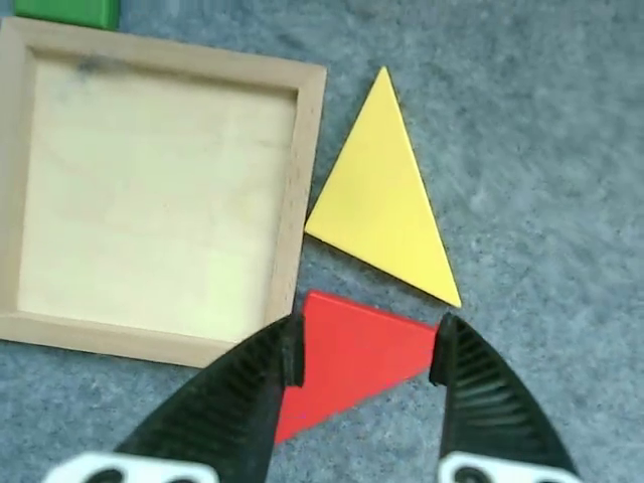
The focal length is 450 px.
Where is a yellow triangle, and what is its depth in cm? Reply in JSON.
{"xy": [372, 211], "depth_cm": 17.6}
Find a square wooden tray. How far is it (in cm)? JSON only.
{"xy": [157, 156], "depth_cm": 18.1}
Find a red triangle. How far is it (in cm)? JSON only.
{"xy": [363, 349], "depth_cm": 18.0}
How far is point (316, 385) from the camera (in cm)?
18.1
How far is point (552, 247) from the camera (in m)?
0.185
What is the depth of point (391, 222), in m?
0.177
